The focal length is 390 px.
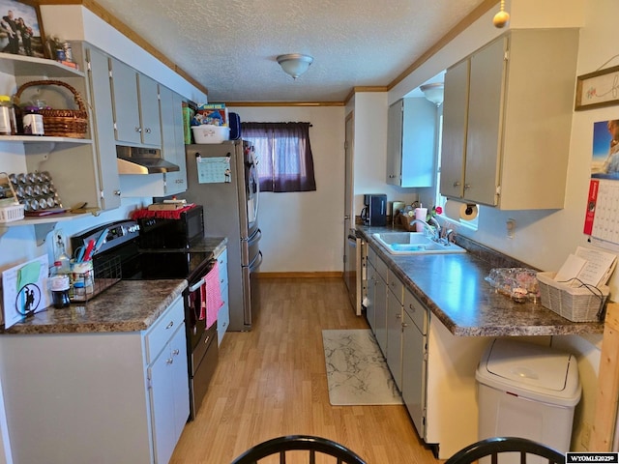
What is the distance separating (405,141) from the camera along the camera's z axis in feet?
12.1

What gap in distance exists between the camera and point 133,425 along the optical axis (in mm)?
1741

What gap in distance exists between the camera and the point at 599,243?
1660 mm

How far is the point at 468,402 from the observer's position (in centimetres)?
202

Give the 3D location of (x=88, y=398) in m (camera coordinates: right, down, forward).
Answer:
(-0.96, 0.73, 1.72)

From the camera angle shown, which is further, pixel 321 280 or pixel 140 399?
pixel 321 280

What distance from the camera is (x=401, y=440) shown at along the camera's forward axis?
225 cm

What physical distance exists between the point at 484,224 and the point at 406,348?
3.31 ft

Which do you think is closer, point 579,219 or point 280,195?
point 579,219

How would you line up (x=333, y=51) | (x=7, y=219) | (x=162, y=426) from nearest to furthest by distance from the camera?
1. (x=7, y=219)
2. (x=162, y=426)
3. (x=333, y=51)

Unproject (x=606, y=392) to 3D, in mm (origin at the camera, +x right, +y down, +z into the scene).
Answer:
(1111, 602, 1472)

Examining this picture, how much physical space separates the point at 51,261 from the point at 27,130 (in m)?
0.73

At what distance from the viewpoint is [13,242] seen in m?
1.80

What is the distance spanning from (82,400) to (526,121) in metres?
2.38

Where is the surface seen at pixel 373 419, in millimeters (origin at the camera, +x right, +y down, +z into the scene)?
(400, 1165, 2451)

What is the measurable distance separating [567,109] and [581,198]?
1.39 ft

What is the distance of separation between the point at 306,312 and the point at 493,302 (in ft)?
8.39

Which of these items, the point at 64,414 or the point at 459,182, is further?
the point at 459,182

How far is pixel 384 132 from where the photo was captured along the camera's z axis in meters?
4.27

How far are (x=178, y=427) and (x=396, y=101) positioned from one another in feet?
10.9

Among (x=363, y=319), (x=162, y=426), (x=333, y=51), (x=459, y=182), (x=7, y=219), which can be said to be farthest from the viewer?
(x=363, y=319)

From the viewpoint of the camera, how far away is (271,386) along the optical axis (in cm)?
282

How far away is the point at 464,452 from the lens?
0.96 meters
